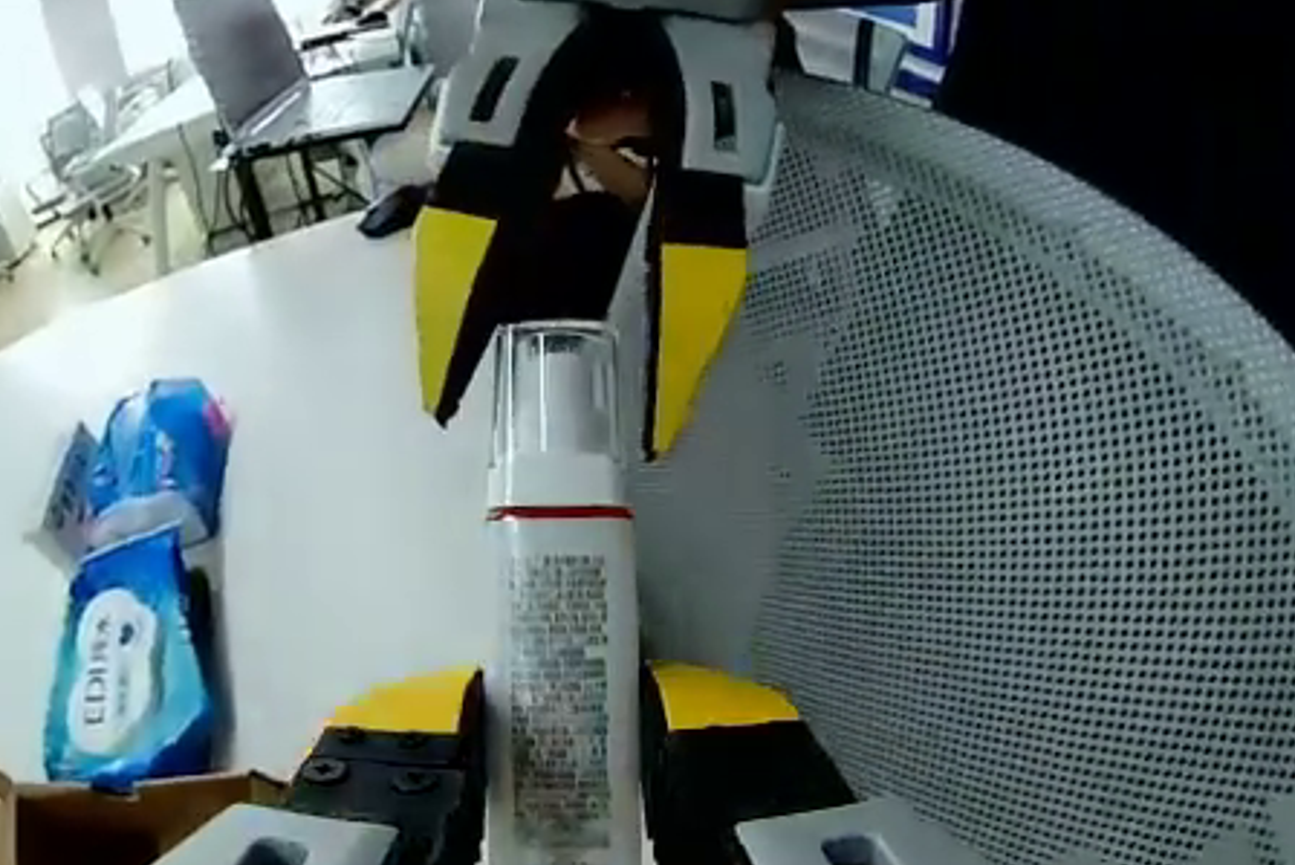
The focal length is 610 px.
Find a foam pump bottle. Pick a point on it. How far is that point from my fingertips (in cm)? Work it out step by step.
Where the fingertips would meet: pixel (554, 635), depth ≈ 12.4 cm
Foam pump bottle: pixel (565, 666), depth ≈ 9.6 cm
Forward = object depth − fingertip depth = 9.6 − 12.4 = -2.8 cm
Right of the fingertips ≈ 0.2 cm
Down from the fingertips ≈ -0.6 cm
Straight-line distance = √(forward² + right² + down²) = √((-2.8)² + 0.2² + (-0.6)²) = 2.9 cm
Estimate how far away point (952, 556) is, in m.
0.169
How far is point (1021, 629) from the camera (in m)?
0.142
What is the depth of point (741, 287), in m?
0.133
